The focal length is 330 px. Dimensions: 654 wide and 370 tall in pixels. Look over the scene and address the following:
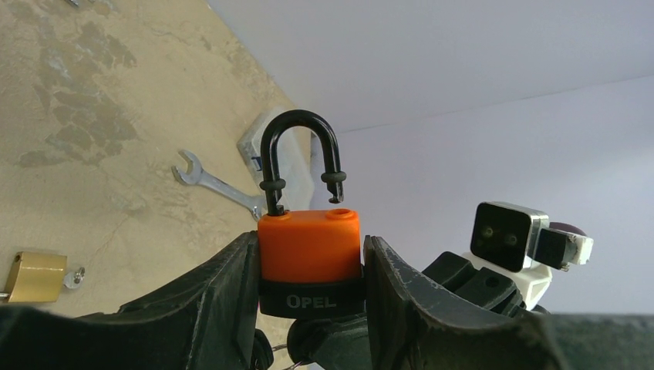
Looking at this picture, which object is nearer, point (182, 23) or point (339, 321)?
point (339, 321)

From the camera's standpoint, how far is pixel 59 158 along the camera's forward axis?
0.287m

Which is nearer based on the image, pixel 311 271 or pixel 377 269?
pixel 377 269

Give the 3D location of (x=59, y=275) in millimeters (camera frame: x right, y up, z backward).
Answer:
(-220, -71, -264)

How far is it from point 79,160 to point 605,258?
0.832 metres

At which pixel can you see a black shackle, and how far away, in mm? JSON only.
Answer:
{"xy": [299, 154], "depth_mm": 684}

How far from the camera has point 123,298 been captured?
1.080ft

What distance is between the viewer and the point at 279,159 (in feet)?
1.974

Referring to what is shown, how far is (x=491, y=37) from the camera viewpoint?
60.0 cm

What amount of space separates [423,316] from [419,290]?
0.022m

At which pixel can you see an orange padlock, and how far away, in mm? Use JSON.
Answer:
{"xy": [308, 245], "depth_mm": 128}

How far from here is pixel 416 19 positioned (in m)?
0.559

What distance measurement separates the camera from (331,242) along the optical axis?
12.8cm

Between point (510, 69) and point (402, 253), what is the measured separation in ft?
1.491

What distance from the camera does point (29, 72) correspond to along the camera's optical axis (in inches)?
10.77

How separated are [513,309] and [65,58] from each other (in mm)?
412

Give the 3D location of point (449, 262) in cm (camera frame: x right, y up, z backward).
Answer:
(7.5, -4.8, -21.3)

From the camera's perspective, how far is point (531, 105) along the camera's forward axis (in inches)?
30.06

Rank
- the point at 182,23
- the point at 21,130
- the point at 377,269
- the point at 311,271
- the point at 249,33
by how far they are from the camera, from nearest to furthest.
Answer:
1. the point at 377,269
2. the point at 311,271
3. the point at 21,130
4. the point at 182,23
5. the point at 249,33
